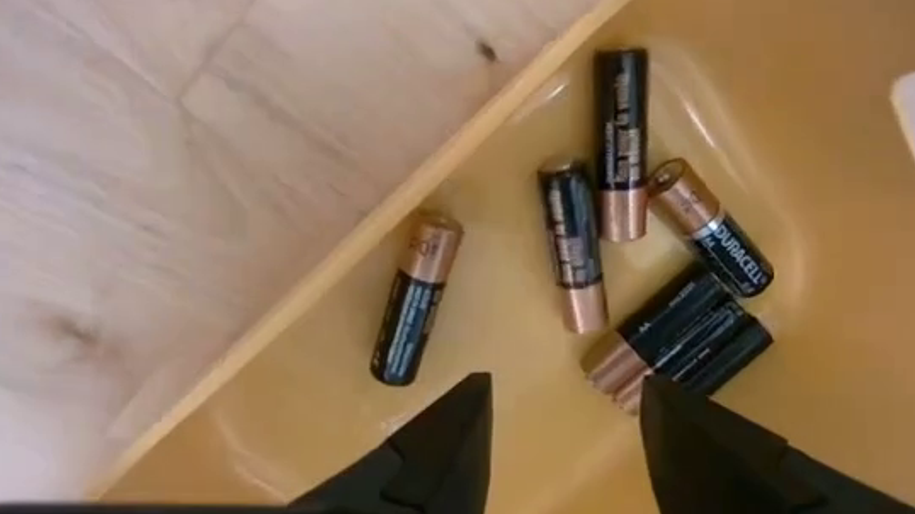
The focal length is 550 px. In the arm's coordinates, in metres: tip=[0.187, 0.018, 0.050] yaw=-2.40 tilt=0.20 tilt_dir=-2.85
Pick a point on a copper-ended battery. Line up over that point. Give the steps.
Copper-ended battery: at (431, 252)
Where the gripper would land: (520, 274)
Gap right in the image ~ -0.025 m
Gap up in the image ~ 0.012 m
Image right, in the arm's axes = (cos(yaw), sin(yaw)) = (cos(-2.40), sin(-2.40)) = (-0.737, -0.675)
Image up, in the arm's axes = (-sin(yaw), cos(yaw)) = (0.675, -0.737)
Move = gap right * image right + gap up * image up = -0.025 * (-0.737, -0.675) + 0.012 * (0.675, -0.737) = (0.027, 0.008) m
Goal = tip + move = (0.187, 0.018) + (0.027, 0.008) = (0.214, 0.026) m
Distance to move = sqrt(0.027**2 + 0.008**2) = 0.028 m
Lined up before the move (within 0.02 m)? 0.028 >= 0.02, so no
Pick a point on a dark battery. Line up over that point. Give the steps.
Dark battery: at (619, 63)
Where the gripper would land: (520, 274)
Gap right in the image ~ 0.022 m
Gap up in the image ~ 0.057 m
Image right, in the arm's axes = (cos(yaw), sin(yaw)) = (cos(-2.40), sin(-2.40)) = (-0.737, -0.675)
Image up, in the arm's axes = (-sin(yaw), cos(yaw)) = (0.675, -0.737)
Move = gap right * image right + gap up * image up = 0.022 * (-0.737, -0.675) + 0.057 * (0.675, -0.737) = (0.022, -0.057) m
Goal = tip + move = (0.187, 0.018) + (0.022, -0.057) = (0.209, -0.039) m
Distance to move = sqrt(0.022**2 + (-0.057)**2) = 0.061 m
Lined up before the move (within 0.02 m)? 0.061 >= 0.02, so no
